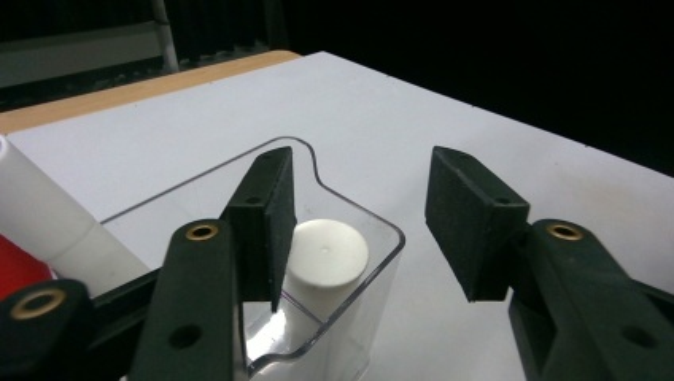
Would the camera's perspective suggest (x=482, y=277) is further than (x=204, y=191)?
No

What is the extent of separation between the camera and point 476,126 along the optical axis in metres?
0.377

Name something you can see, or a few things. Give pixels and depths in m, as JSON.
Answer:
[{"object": "white tube", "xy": [326, 253], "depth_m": 0.106}]

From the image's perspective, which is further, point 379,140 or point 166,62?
point 166,62

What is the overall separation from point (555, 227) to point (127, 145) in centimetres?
32.9

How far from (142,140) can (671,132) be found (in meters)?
0.728

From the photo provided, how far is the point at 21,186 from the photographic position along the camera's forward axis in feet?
0.209

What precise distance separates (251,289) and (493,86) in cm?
78.6

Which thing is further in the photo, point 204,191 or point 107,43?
point 107,43

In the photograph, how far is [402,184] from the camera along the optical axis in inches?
11.30

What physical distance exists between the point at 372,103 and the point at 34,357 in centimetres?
38.8

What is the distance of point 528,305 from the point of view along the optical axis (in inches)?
2.88

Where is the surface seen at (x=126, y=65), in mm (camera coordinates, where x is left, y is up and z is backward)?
(1171, 696, -1906)

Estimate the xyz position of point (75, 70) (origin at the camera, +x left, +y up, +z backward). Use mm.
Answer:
(1129, 520, -1479)

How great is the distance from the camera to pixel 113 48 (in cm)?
153.2

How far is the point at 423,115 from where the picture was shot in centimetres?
39.0

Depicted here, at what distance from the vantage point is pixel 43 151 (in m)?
0.287

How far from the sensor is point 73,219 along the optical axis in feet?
0.234
